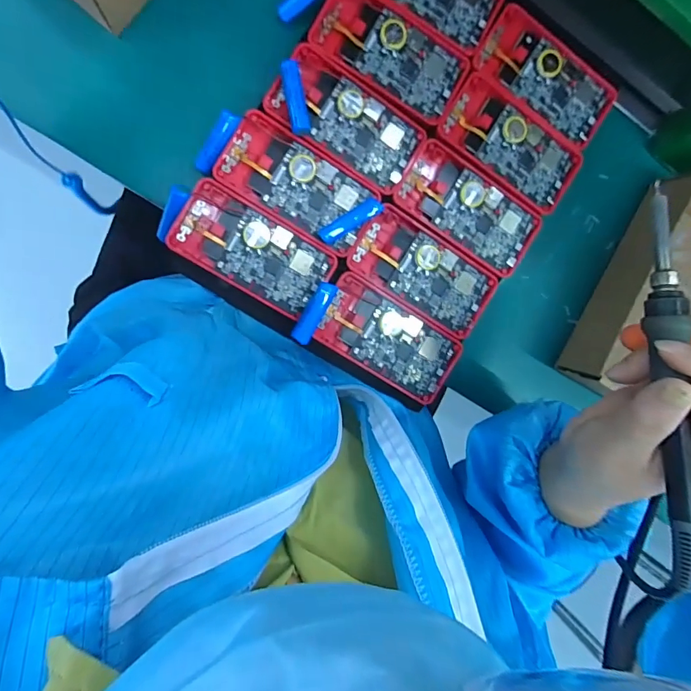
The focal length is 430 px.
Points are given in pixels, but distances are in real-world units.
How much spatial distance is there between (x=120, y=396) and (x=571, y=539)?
11.35 inches

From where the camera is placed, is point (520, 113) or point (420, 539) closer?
point (420, 539)

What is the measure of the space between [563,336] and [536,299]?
0.04 meters

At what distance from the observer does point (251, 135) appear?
32.0cm

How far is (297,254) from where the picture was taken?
0.34 meters

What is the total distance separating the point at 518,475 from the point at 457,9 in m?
0.37

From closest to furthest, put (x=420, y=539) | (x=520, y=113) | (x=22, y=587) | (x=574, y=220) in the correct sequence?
(x=22, y=587)
(x=420, y=539)
(x=520, y=113)
(x=574, y=220)

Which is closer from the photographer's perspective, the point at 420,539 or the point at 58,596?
the point at 58,596

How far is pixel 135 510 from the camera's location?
182 millimetres

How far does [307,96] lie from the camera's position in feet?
1.03

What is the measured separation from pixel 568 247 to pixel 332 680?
0.41 meters

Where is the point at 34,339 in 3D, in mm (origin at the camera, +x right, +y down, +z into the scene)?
(-352, -10, 468)

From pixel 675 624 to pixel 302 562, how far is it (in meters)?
0.83

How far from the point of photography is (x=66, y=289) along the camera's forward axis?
49.1 centimetres

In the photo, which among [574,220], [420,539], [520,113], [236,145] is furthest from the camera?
[574,220]

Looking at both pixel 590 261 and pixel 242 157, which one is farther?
pixel 590 261

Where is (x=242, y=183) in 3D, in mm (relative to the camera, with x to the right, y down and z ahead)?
(-81, -129, 321)

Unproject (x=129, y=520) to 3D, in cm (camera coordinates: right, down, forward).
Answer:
(-9.0, 7.2, 18.0)

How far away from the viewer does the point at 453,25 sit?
0.33 meters

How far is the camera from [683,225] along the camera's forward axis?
410 millimetres

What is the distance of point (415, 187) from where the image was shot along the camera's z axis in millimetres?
348

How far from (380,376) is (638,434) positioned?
0.597 ft

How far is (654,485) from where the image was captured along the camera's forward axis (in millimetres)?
237
